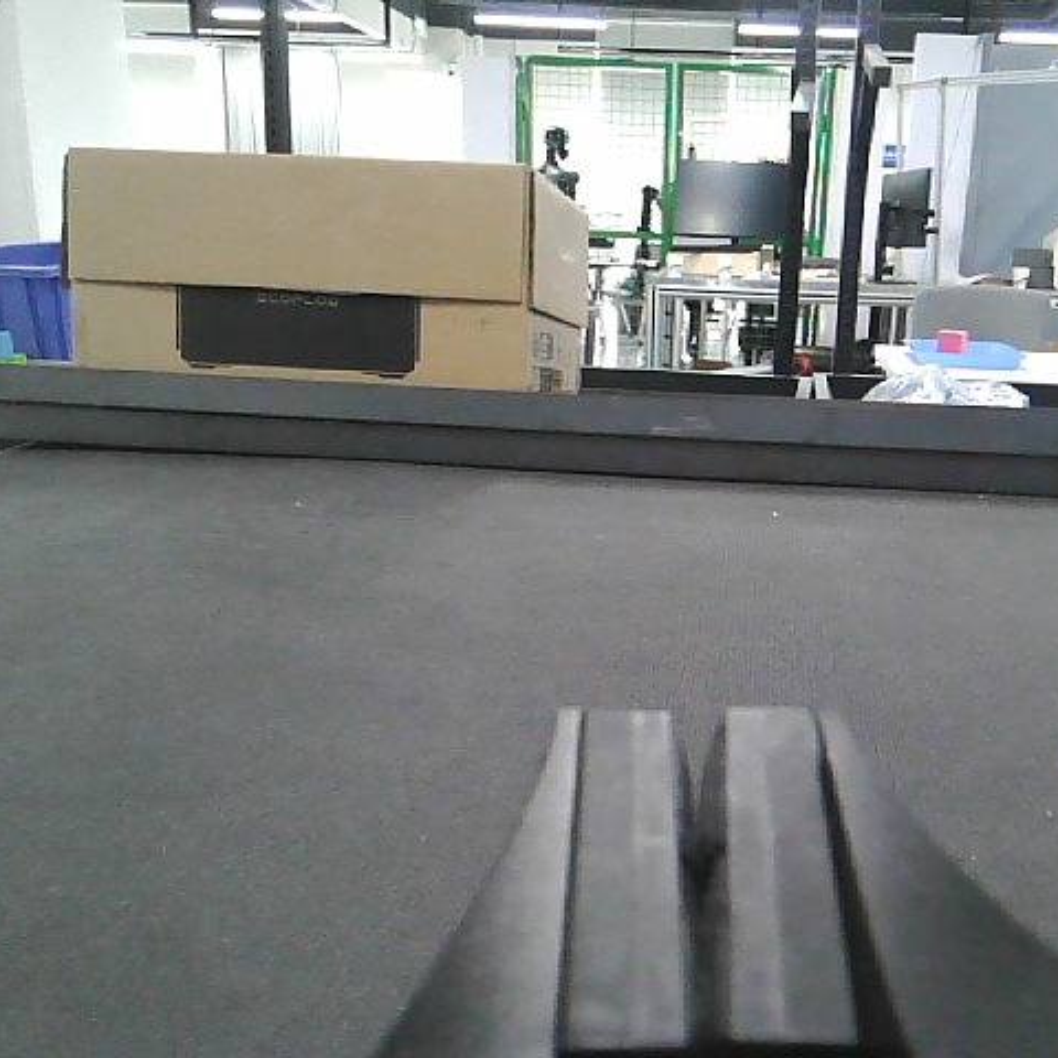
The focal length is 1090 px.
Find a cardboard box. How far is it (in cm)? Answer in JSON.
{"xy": [283, 265], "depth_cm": 107.1}
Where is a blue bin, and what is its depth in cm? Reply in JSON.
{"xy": [27, 292], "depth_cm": 171.5}
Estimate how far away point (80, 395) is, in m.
1.09
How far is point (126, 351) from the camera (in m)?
1.10
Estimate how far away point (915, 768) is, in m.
0.50
